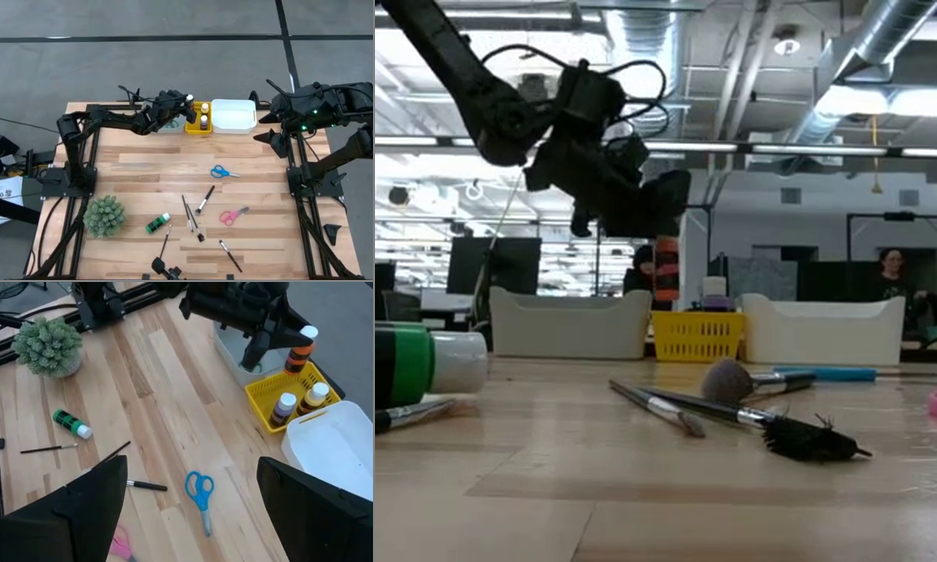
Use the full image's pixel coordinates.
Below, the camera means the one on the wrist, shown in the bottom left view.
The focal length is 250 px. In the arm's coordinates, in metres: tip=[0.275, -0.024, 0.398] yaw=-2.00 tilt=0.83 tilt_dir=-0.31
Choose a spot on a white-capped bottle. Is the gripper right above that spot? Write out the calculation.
White-capped bottle: at (299, 353)
Where the gripper would land: (204, 529)
Gap right in the picture ≈ 0.178 m
Gap up in the picture ≈ 0.262 m
Picture right, in the arm's axes = (cos(yaw), sin(yaw)) = (cos(-2.00), sin(-2.00)) = (-0.416, -0.909)
Picture up, in the arm's axes = (-sin(yaw), cos(yaw)) = (0.909, -0.416)
Move = gap right × picture right + gap up × picture up = 0.178 × (-0.416, -0.909) + 0.262 × (0.909, -0.416) = (0.164, -0.271) m
Goal = tip + move = (0.275, -0.024) + (0.164, -0.271) = (0.439, -0.295) m
Length of the move = √(0.164² + (-0.271)²) = 0.317 m
Lined up (within 0.02 m)? 0.317 ≥ 0.02, so no
